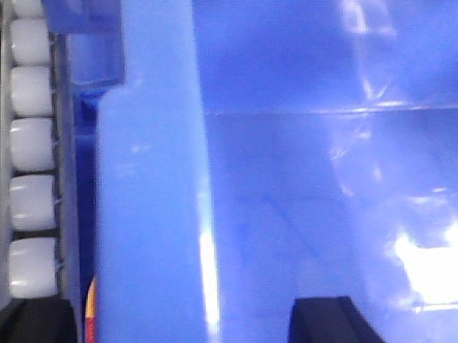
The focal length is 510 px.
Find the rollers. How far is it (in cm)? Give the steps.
Pixel: (32, 144)
Edges: (10, 146), (52, 144)
Size in pixels = √((52 - 10)² + (146 - 144)²) = 42 px
True size ≈ 2.3 cm
Depth = focal length × true size / size in pixels = 510 × 2.3 / 42 = 27.9 cm
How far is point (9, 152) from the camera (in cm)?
29.0
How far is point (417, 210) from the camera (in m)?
0.288
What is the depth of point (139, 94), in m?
0.117
